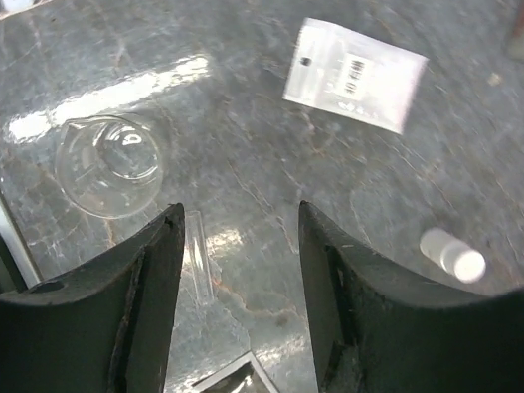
1. Choose right or left: which way should the vial @ (461,261) move to be centred horizontally in this photo?
[1] left
[2] right
[1]
2. Relative to the vial @ (461,261), tell me if the packet @ (346,74) is right or left in the image.
[1] right
[2] left
[2]
3. The vial @ (461,261) won't move. To reach it, does the packet @ (346,74) go up or down in the image?
[1] up
[2] down
[2]
